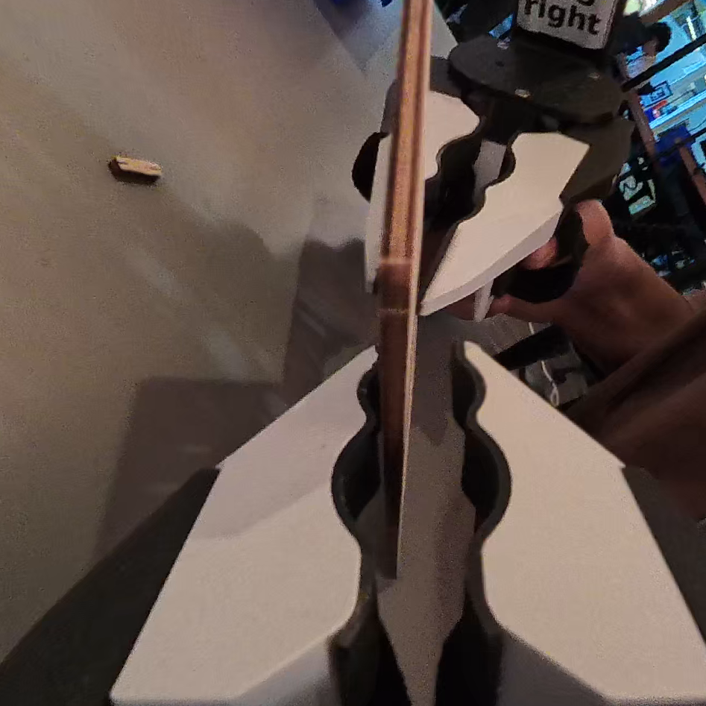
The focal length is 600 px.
Operator: Along the viewing direction, how far away is the spot at [40, 253]?
(A) 16 cm (B) 11 cm (C) 23 cm (D) 34 cm
Robot: A
Operator: What distance separates the spot at [159, 192] from the camera?
(A) 78 cm (B) 40 cm (C) 20 cm (D) 10 cm
Robot: C
Operator: Say how far the spot at [257, 640] is from the spot at [279, 80].
(A) 15 cm (B) 28 cm (C) 8 cm
Robot: B
Operator: Which lies at the greater depth: the spot at [279, 80] or the spot at [629, 705]?
(A) the spot at [629, 705] (B) the spot at [279, 80]
Robot: B
Operator: Out of the spot at [257, 640] and the spot at [273, 84], which one is the farther away?
(A) the spot at [273, 84] (B) the spot at [257, 640]
Robot: A
Operator: Is the spot at [195, 616] out past 5.1 cm from the camera?
(A) No (B) Yes
Robot: B
